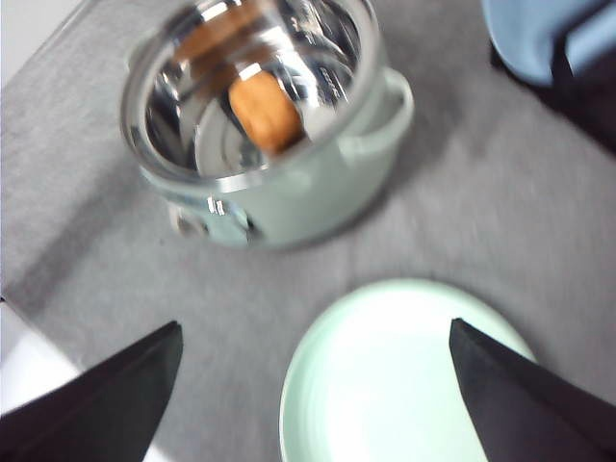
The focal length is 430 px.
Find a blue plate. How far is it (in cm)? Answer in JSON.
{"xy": [545, 34], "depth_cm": 39.4}
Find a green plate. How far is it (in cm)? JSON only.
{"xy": [404, 385], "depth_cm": 34.8}
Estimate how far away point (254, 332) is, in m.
0.413
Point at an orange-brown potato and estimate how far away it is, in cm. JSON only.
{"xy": [267, 111], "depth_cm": 39.6}
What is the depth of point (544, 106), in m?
0.422
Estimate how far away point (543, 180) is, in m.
0.393
